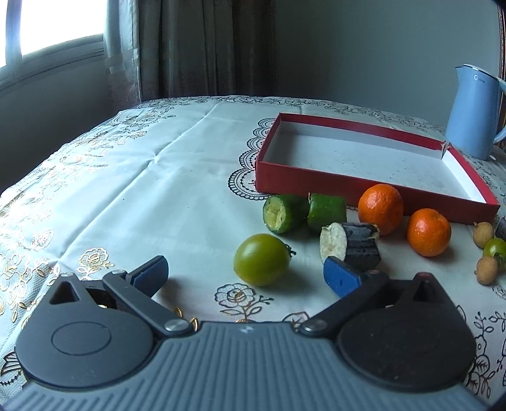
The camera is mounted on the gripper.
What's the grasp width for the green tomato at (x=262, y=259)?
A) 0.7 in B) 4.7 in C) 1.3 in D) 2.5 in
C
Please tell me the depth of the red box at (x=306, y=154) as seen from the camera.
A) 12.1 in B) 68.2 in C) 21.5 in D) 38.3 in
A
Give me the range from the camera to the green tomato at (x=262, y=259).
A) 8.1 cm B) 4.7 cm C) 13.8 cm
C
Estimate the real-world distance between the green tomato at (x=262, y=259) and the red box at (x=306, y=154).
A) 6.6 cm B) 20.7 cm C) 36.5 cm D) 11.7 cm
B
